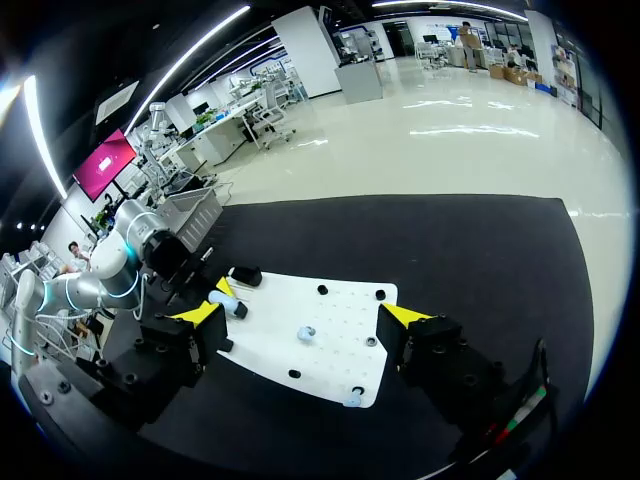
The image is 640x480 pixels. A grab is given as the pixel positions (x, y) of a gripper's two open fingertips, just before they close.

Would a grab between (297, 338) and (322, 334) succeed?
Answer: Yes

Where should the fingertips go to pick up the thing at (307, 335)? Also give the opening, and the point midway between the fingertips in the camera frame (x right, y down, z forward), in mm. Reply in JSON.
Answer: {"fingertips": [[295, 339], [323, 332]], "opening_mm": 37, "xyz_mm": [1, 128, 243]}

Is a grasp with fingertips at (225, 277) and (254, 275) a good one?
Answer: No

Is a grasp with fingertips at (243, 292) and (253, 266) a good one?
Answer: Yes

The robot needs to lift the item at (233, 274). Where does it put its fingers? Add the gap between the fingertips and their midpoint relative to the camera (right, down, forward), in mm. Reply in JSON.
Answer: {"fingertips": [[230, 292], [248, 260]], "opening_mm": 68, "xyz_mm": [-122, 76, 358]}

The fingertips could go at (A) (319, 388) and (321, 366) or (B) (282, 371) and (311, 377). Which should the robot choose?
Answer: B

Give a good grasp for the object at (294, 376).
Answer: [[293, 386], [299, 363]]

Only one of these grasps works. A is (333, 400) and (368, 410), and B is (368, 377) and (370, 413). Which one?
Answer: A

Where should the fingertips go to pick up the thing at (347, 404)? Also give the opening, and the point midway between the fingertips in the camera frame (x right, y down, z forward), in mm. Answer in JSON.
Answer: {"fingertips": [[323, 400], [386, 398]], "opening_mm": 71, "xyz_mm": [50, 181, 173]}

